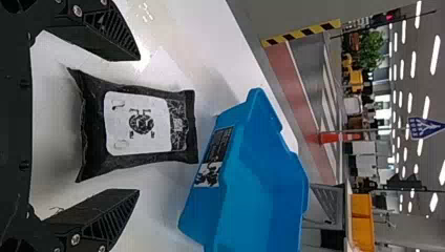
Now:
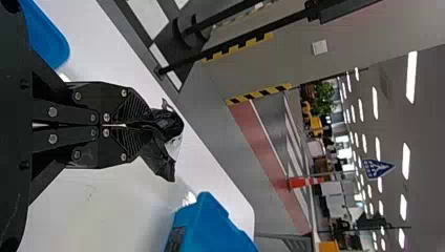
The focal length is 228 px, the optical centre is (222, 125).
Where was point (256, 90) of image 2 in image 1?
[298, 30]
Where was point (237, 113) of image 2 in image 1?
[274, 59]
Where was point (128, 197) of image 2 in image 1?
[160, 78]
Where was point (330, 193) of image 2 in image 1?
[361, 153]
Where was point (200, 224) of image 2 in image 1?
[246, 137]
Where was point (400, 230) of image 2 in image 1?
[434, 194]
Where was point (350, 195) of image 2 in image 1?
[382, 156]
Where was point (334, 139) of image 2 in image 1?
[373, 97]
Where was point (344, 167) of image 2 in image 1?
[380, 128]
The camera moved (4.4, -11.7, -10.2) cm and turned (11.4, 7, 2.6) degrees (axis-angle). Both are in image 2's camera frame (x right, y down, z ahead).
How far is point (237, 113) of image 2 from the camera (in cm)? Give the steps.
In image 1: (274, 59)
Lens distortion: small
With the camera's turn undone = (274, 59) rotated by (-11.4, -7, -2.6) degrees = (242, 105)
Parallax in y = 105 - 113 = -8 px, too small to triangulate
Depth ≈ 312.0 cm
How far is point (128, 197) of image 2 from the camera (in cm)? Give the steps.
In image 1: (160, 78)
Lens distortion: small
With the camera's turn undone = (160, 78) rotated by (-11.4, -7, -2.6) degrees = (129, 127)
Parallax in y = 127 - 197 = -70 px
Pixels from centre = 127 - 125 = 2 px
Depth = (focal length * move down - pixels from centre * move ahead) / parallax = (228 * (-11.7) - 2 * (-10.2)) / (-70) = (-2667.6 - (-20.4)) / (-70) = -2647.2 / (-70) = 37.8 cm
